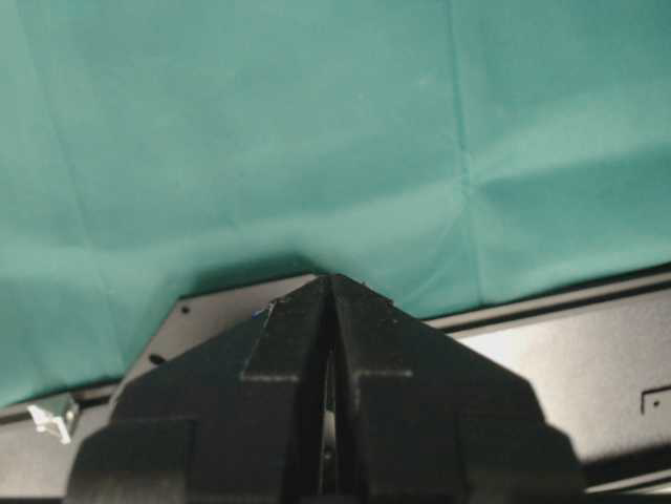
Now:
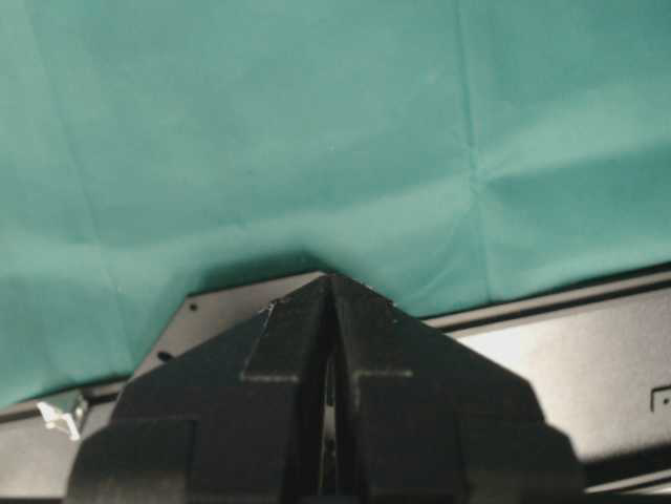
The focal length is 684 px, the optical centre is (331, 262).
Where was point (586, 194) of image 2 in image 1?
[578, 197]
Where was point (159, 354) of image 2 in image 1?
[151, 357]
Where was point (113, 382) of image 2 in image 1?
[104, 385]
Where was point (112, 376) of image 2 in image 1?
[103, 379]
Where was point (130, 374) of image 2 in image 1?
[122, 377]
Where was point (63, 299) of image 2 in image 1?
[54, 301]
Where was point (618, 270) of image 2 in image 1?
[609, 273]
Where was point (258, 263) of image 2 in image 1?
[250, 265]
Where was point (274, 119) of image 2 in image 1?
[266, 121]
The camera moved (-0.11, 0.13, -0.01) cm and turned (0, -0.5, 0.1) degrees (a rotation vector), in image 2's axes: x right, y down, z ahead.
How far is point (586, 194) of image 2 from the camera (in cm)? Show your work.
In image 1: (578, 197)
Lens distortion: small
With the camera's turn undone = (578, 197) rotated by (0, 0.5, -0.1) degrees = (585, 196)
Disparity in y = 196 − 194 = 2 px, too small to triangulate
Estimated depth ≈ 41.0 cm
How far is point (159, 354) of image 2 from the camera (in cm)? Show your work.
In image 1: (151, 357)
Lens distortion: small
With the camera's turn undone = (151, 357) rotated by (0, 0.5, -0.1) degrees = (158, 357)
Disparity in y = 357 − 354 = 3 px, too small to triangulate
Estimated depth ≈ 40.8 cm
